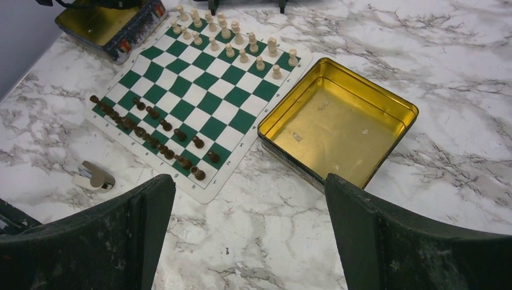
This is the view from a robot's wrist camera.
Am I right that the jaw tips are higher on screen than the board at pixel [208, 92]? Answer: no
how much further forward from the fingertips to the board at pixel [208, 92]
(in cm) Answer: 31.0 centimeters
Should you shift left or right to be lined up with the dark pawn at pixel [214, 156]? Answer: left
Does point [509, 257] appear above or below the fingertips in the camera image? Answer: below
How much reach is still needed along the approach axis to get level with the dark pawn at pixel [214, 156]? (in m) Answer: 0.178 meters
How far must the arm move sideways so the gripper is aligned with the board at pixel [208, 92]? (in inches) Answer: left by 3.3 inches
